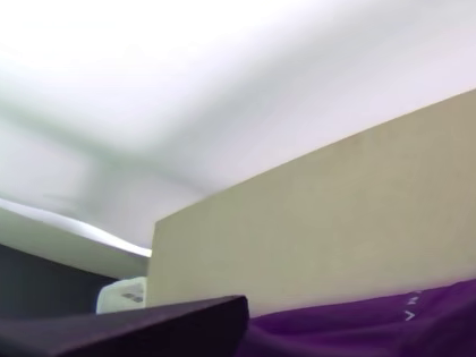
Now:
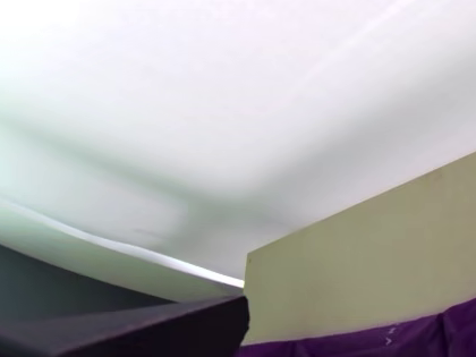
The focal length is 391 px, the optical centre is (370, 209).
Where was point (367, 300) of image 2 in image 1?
[272, 279]
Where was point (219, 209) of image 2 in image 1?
[126, 171]
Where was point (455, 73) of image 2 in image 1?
[384, 24]
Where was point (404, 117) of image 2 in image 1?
[322, 73]
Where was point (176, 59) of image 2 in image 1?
out of view
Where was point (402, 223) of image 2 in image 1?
[314, 193]
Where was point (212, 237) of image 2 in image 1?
[121, 202]
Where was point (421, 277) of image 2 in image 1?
[330, 255]
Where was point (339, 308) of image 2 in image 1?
[242, 286]
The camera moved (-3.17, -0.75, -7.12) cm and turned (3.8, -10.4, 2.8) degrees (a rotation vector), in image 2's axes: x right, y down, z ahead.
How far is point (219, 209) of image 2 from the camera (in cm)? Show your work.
In image 1: (126, 171)
Lens distortion: too large to triangulate
Estimated depth ≈ 87.4 cm
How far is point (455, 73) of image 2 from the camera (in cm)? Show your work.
In image 1: (384, 24)
Lens distortion: too large to triangulate
Estimated depth ≈ 49.8 cm
